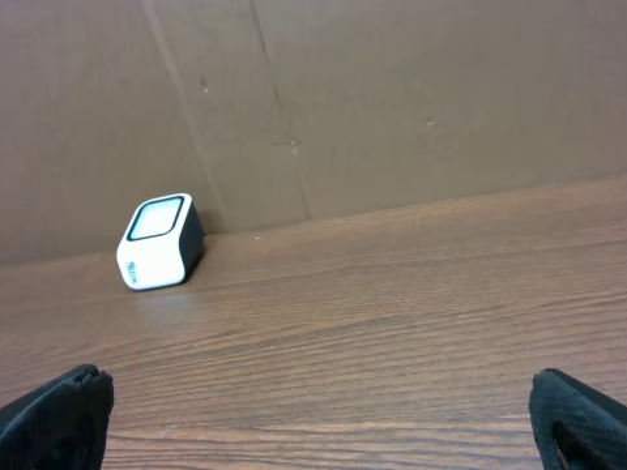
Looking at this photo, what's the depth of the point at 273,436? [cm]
The camera is 31 cm from the point at 273,436.
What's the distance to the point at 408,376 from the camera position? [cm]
Roughly 33 cm from the viewpoint.
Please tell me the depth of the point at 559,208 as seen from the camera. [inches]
I'd estimate 20 in.
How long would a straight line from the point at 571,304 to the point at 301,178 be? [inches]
Estimated: 16 in.
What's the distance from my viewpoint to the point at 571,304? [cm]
It's about 35 cm away.
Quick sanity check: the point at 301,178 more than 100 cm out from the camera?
No
